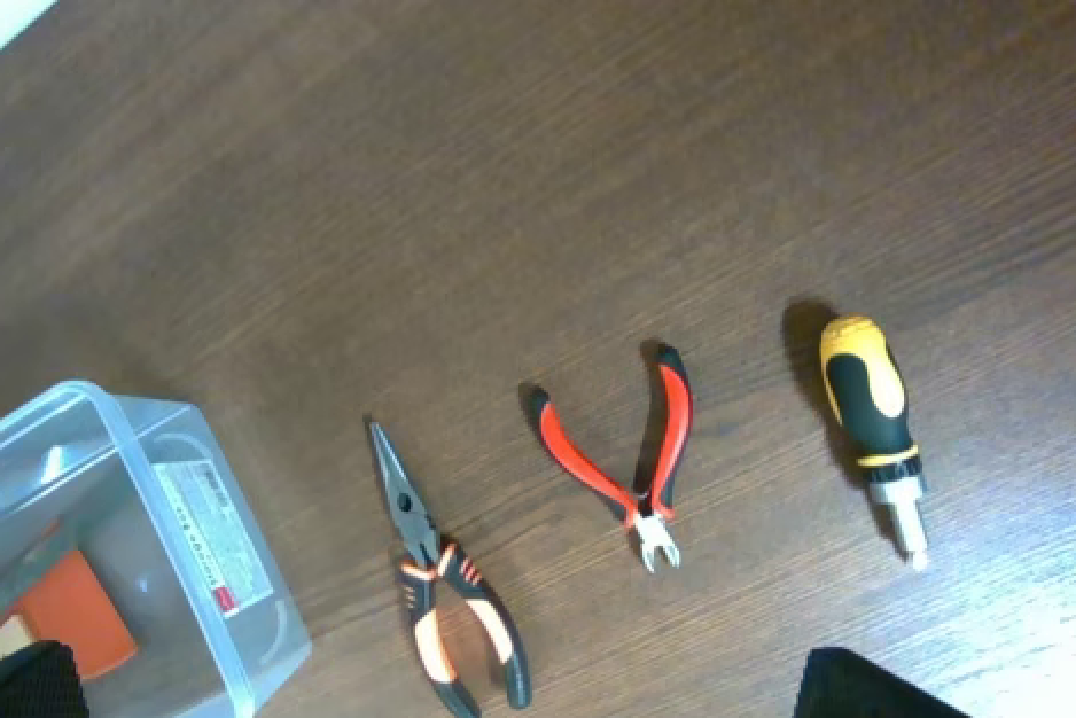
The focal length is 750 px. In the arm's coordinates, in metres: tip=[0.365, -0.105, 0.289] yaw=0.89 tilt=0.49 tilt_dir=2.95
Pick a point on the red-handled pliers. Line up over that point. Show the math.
Red-handled pliers: at (641, 508)
Going straight down, the gripper lands at: (577, 480)
Offset right in the picture ≈ 0.031 m
Offset up in the picture ≈ -0.013 m
Picture right, in the arm's axes = (cos(yaw), sin(yaw)) = (cos(0.89), sin(0.89)) = (0.629, 0.777)
Picture up, in the arm's axes = (-sin(yaw), cos(yaw)) = (-0.777, 0.629)
Move = offset right × picture right + offset up × picture up = 0.031 × (0.629, 0.777) + (-0.013) × (-0.777, 0.629) = (0.030, 0.016) m
Goal = tip + move = (0.365, -0.105) + (0.030, 0.016) = (0.395, -0.089) m
Distance to move = √(0.030² + 0.016²) = 0.034 m
Lined up before the move (within 0.02 m)? 0.034 ≥ 0.02, so no
